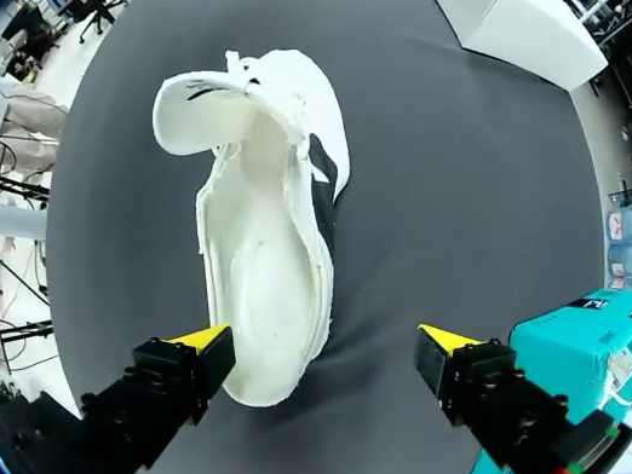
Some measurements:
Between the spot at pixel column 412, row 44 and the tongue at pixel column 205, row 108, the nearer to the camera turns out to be the tongue at pixel column 205, row 108.
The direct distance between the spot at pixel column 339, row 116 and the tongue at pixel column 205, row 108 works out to 16.2 cm.
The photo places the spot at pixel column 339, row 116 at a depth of 23.3 cm.
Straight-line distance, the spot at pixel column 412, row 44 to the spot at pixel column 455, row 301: 33.1 cm.
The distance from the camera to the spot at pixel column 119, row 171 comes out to 24.0 cm.
